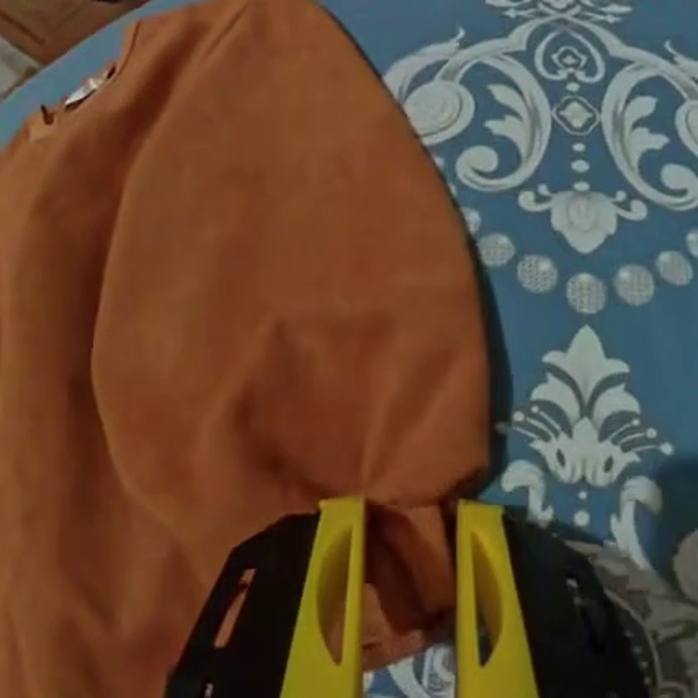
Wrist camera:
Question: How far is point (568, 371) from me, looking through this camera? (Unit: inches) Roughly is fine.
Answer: approx. 9 in

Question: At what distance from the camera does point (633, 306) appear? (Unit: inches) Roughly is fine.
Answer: approx. 9 in

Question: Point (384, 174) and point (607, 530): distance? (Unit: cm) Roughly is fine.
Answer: approx. 25 cm

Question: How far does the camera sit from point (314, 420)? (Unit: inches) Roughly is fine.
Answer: approx. 10 in

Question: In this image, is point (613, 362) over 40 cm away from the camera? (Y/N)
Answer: N

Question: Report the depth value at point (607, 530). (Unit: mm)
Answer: approx. 188 mm

